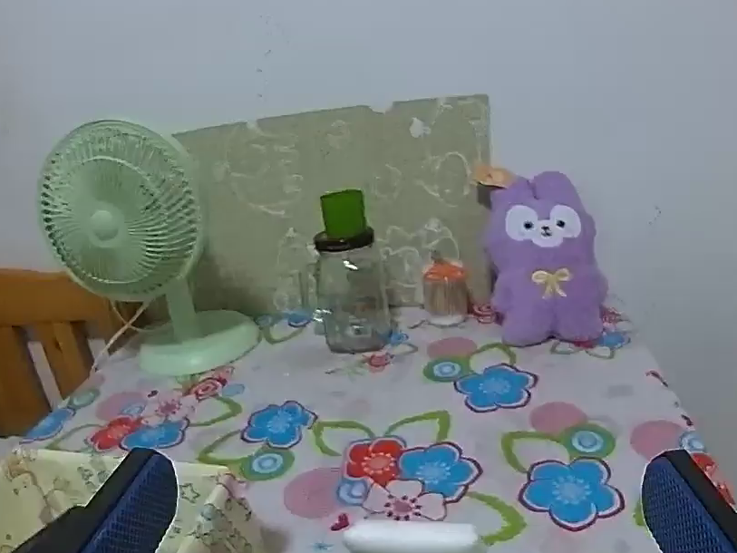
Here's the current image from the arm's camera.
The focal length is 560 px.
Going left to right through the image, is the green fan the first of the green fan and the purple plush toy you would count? yes
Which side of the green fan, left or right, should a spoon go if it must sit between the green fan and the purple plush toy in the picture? right
